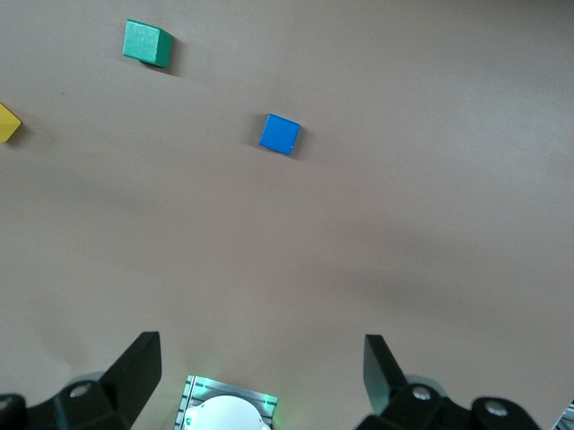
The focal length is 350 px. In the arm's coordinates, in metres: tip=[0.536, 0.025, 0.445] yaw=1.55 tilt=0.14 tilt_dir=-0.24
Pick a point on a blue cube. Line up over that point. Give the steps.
Blue cube: at (280, 132)
Going straight down, the gripper lands at: (288, 184)
Offset right in the picture ≈ -0.010 m
Offset up in the picture ≈ 0.089 m
Picture right, in the arm's axes = (cos(yaw), sin(yaw)) = (cos(1.55), sin(1.55)) = (0.021, 1.000)
Picture up, in the arm's axes = (-sin(yaw), cos(yaw)) = (-1.000, 0.021)
Move = offset right · picture right + offset up · picture up = -0.010 · (0.021, 1.000) + 0.089 · (-1.000, 0.021) = (-0.089, -0.008) m
New position = tip + move = (0.536, 0.025) + (-0.089, -0.008) = (0.447, 0.017) m
Length of the move = √((-0.089)² + (-0.008)²) = 0.089 m
Lined up before the move (within 0.02 m)? 0.089 ≥ 0.02, so no
